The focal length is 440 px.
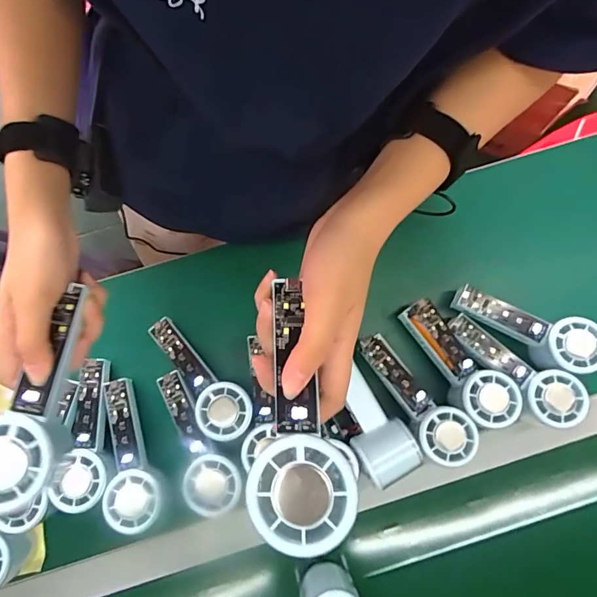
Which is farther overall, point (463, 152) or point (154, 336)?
point (154, 336)

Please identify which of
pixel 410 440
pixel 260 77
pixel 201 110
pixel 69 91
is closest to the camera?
pixel 260 77

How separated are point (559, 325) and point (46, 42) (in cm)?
52.5

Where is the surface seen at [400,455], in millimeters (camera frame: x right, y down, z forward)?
(101, 160, 463)

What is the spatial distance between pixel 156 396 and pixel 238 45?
1.266ft

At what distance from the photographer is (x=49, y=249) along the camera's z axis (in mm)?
281

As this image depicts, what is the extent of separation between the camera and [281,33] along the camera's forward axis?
222 mm

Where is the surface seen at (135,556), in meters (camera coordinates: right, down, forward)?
(-0.182, 0.286, 0.481)

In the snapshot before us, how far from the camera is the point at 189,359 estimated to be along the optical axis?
462 millimetres

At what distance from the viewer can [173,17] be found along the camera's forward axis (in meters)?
0.21

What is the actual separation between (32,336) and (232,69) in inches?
8.03

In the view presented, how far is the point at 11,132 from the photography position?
28.1cm

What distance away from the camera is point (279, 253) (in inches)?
20.50

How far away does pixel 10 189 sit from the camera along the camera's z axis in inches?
11.17

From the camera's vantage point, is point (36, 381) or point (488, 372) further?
point (488, 372)

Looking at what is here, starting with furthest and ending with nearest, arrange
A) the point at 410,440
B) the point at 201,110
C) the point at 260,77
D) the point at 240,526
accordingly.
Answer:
the point at 240,526 > the point at 410,440 > the point at 201,110 > the point at 260,77

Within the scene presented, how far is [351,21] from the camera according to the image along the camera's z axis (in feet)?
0.71

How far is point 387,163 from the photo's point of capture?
11.46 inches

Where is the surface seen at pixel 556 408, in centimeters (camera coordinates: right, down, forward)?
(25.3, 11.0, 46.5)

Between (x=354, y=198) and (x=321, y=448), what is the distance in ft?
0.50

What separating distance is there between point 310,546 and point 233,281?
1.134ft

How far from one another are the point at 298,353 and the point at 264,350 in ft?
0.13
